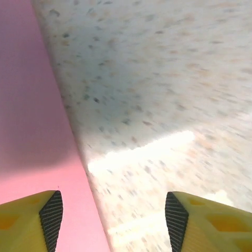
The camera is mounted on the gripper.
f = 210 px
1. Determine the axial distance between the fingertips and the paper at (1, 115). (in mm)
30
2. gripper axis vs the paper at (1, 115): inside 30 millimetres? Reply YES or NO.
NO
